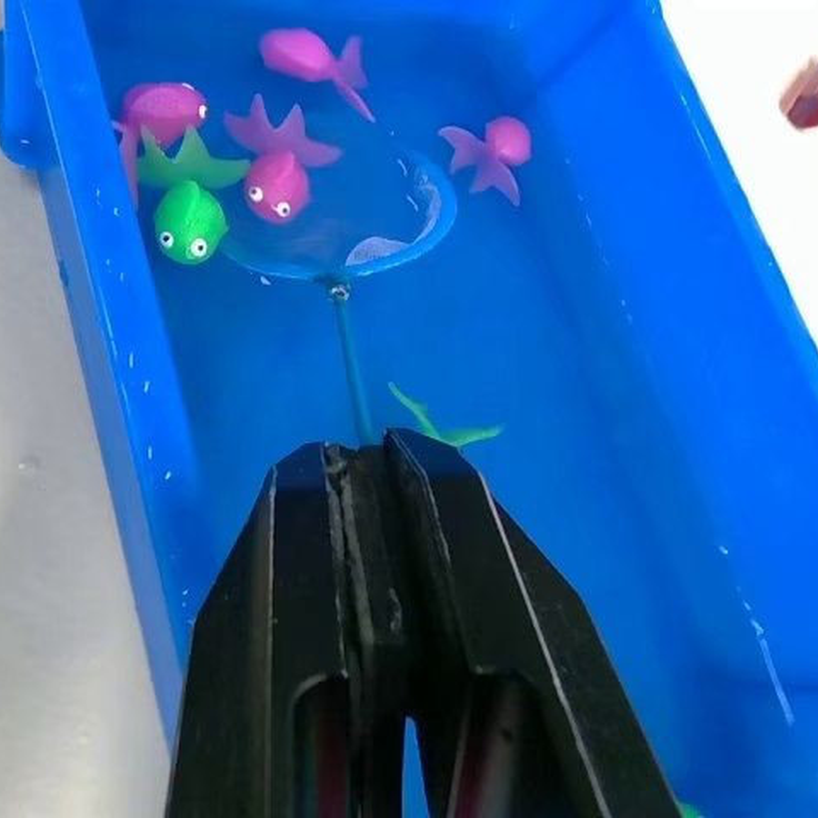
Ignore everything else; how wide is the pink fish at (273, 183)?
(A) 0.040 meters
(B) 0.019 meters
B
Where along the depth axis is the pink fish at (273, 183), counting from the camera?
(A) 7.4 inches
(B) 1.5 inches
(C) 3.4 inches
A
